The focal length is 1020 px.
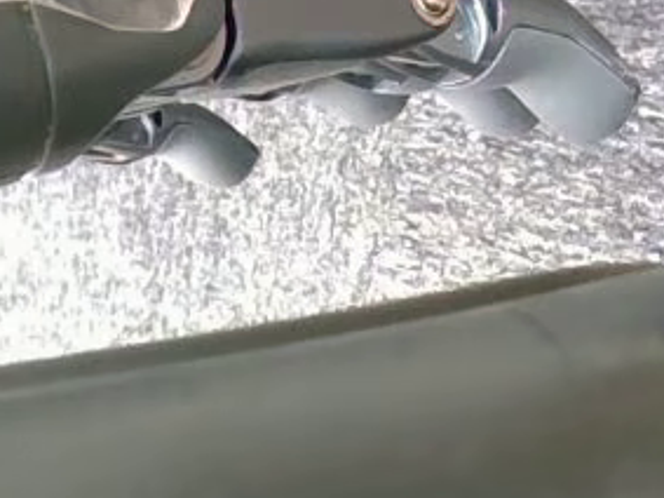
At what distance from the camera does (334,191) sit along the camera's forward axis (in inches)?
32.28

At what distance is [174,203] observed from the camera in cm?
93.7

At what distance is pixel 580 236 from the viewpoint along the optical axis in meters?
0.692

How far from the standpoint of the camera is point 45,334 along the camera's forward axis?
1069 millimetres

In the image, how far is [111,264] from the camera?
0.995 m
